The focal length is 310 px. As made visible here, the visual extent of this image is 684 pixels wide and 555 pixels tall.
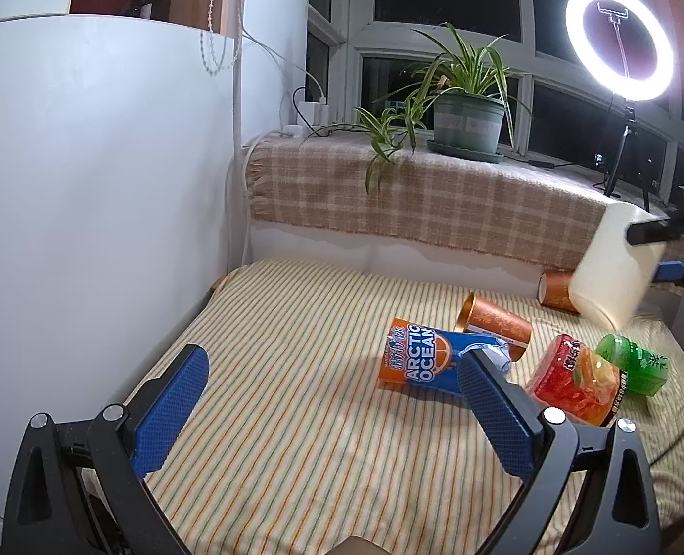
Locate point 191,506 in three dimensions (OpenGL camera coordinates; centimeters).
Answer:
(-11.4, -18.1, -16.5)

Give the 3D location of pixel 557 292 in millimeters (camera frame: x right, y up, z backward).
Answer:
(344, -28, -399)

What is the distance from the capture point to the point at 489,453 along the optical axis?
0.222 m

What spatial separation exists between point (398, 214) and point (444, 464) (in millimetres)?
350

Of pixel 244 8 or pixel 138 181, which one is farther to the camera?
pixel 244 8

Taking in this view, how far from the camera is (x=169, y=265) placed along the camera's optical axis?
369mm

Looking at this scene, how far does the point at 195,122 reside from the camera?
35.0 cm

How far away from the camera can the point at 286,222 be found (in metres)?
0.507

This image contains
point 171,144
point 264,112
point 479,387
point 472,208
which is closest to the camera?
point 479,387

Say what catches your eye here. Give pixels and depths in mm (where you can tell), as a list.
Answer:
- plaid-covered sill (428,197): 429 mm
- potted plant (468,118): 436 mm
- ring light (618,45)
- striped cloth (305,396): 282 mm
- white cabinet (81,197): 211 mm

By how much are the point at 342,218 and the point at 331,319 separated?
0.560ft

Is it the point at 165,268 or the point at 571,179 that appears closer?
the point at 165,268

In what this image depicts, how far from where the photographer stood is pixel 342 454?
0.227 meters

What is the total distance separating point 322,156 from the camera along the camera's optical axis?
0.437m

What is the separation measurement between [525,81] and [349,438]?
49.25 inches

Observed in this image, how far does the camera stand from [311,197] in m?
0.472

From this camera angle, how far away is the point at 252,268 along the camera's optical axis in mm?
499

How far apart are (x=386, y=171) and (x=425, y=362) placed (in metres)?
0.283
